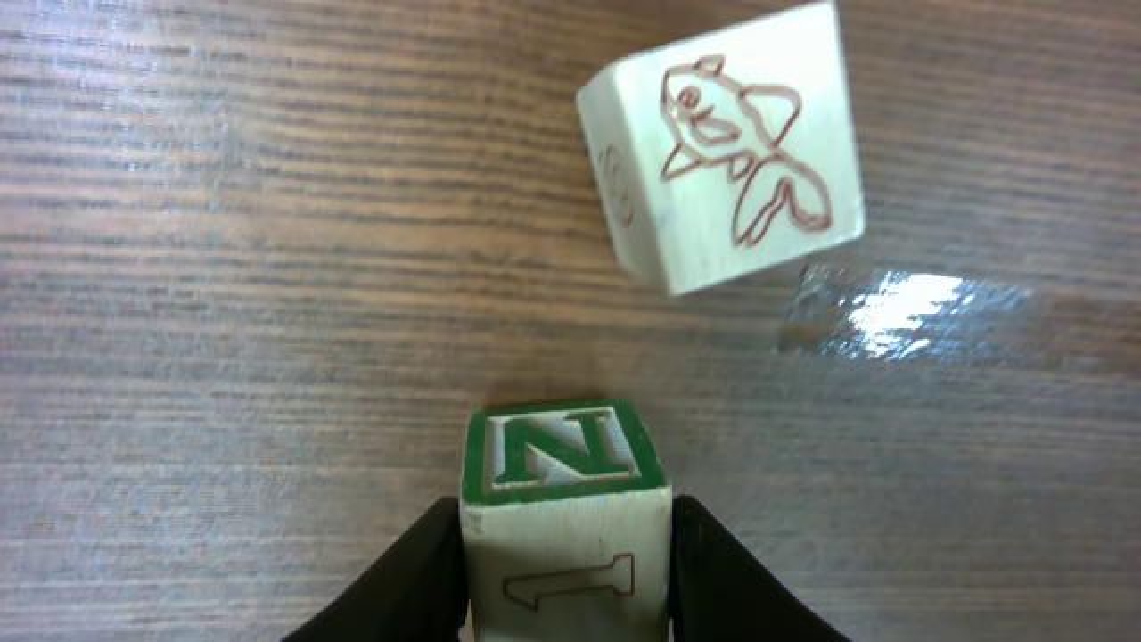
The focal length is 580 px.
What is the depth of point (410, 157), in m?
0.097
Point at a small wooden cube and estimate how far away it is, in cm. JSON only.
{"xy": [564, 493], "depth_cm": 8.3}
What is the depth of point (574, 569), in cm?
8.5
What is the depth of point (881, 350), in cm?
11.8
